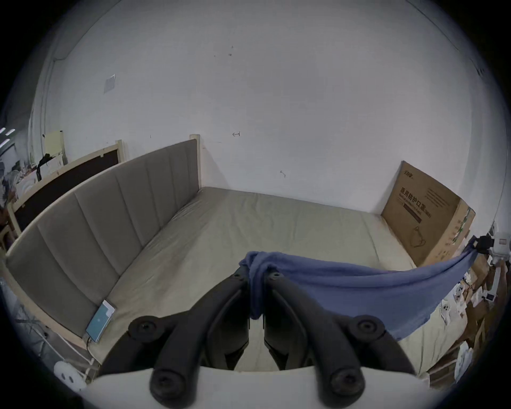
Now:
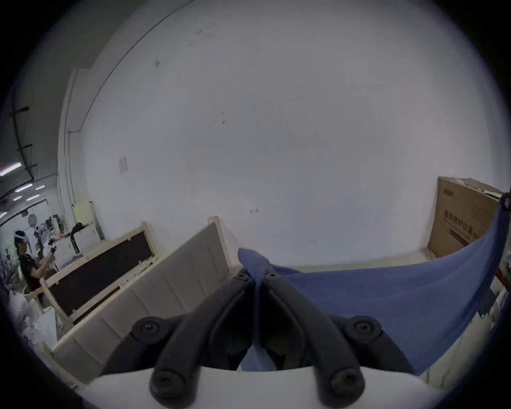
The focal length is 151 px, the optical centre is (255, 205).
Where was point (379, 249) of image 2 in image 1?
[338, 199]
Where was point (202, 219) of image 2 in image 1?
[183, 137]
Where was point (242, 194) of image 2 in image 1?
[229, 118]
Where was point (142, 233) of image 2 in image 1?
[115, 151]
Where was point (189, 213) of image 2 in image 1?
[170, 130]
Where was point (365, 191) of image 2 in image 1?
[336, 143]
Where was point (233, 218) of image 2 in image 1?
[214, 139]
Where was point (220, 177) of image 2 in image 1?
[212, 99]
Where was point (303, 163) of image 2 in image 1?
[290, 103]
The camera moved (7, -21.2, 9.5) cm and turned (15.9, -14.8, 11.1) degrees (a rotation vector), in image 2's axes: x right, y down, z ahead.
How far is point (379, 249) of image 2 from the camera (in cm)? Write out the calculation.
In image 1: (338, 199)
Lens distortion: too large to triangulate
Depth by eye ≈ 71.6 cm
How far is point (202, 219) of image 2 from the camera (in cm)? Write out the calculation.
In image 1: (183, 137)
Lens distortion: too large to triangulate
Depth by eye ≈ 102.2 cm
